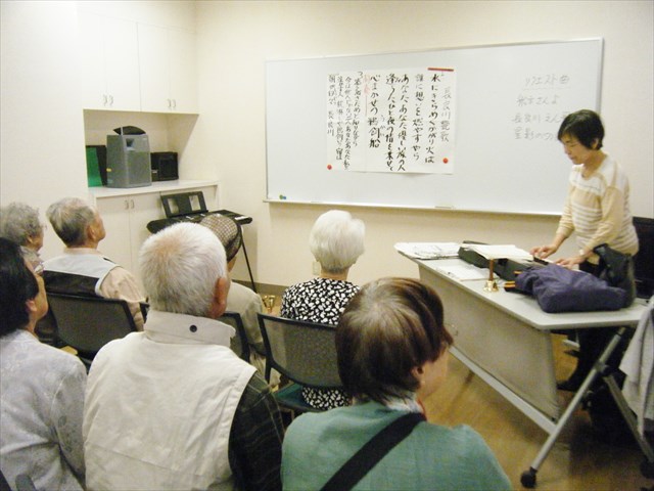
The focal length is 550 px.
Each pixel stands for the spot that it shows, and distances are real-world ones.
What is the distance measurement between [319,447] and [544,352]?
5.63 feet

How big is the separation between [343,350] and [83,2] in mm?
4105

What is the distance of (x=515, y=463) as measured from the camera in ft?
8.43

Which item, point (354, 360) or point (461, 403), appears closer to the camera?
point (354, 360)

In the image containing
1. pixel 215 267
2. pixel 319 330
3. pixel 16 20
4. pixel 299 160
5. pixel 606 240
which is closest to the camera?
pixel 215 267

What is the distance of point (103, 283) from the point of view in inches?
91.5

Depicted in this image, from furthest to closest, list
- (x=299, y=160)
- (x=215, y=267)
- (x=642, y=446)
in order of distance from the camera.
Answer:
(x=299, y=160), (x=642, y=446), (x=215, y=267)

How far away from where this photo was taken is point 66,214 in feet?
7.86

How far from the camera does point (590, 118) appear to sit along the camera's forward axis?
2.71 meters

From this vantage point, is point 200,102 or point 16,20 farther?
point 200,102

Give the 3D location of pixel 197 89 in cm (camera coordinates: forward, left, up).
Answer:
(525, 123, 148)

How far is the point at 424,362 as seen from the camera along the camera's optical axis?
1.01m

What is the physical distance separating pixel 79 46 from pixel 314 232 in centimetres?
269

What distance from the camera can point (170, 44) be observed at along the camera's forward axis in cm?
489

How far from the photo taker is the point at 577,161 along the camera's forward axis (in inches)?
112

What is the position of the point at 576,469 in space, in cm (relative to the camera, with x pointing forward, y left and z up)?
(252, -114, -102)

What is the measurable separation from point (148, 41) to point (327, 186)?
1.95 m

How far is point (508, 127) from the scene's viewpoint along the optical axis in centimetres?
401

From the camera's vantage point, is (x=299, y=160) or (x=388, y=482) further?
(x=299, y=160)

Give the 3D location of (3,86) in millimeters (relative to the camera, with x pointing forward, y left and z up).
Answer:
(3396, 1991, 978)

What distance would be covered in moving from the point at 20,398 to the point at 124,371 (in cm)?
27

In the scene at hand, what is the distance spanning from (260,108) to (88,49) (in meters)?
1.46

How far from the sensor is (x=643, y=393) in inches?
81.3
